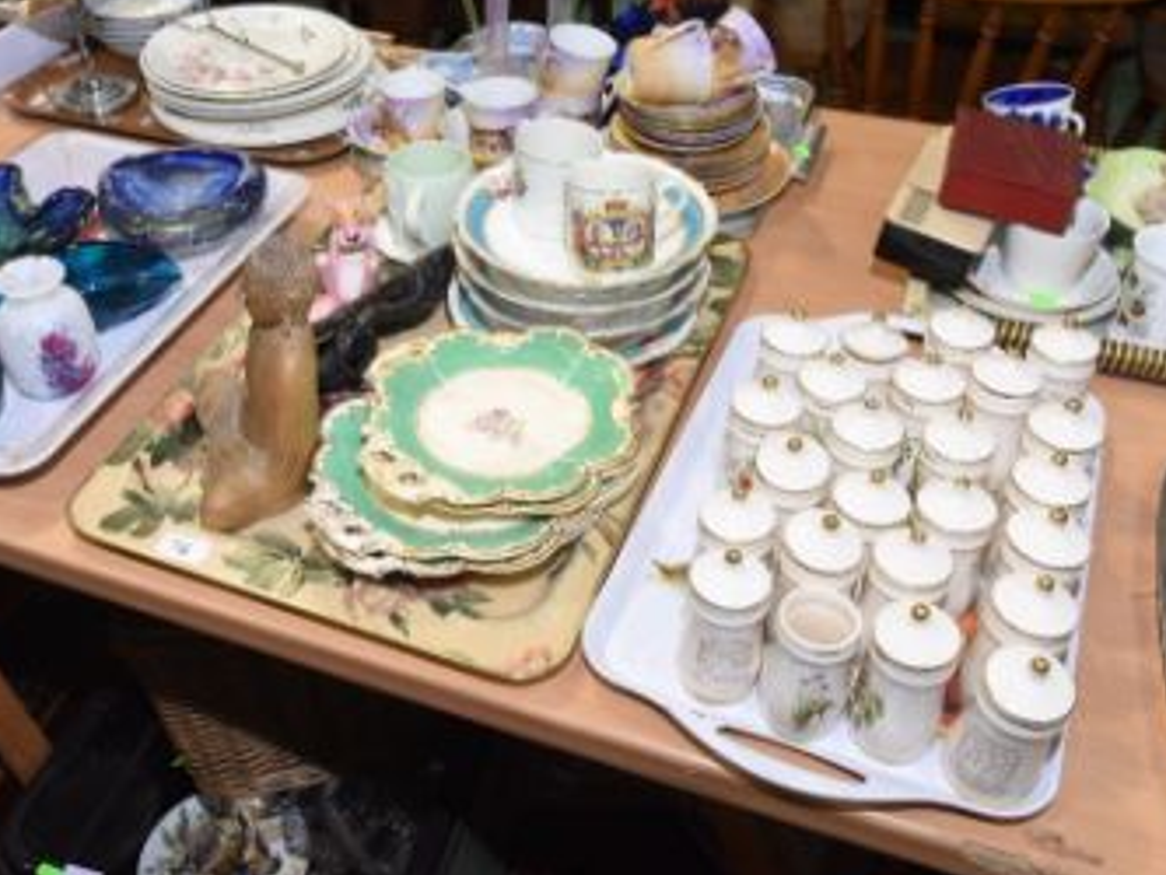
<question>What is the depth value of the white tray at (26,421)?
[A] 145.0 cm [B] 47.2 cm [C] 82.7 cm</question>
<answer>A</answer>
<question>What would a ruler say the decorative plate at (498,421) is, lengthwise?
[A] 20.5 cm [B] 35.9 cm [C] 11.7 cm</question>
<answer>A</answer>
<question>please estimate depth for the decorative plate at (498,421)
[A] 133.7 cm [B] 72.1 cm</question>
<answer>A</answer>
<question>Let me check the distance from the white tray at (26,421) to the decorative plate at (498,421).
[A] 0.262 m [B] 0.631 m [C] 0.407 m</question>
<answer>C</answer>
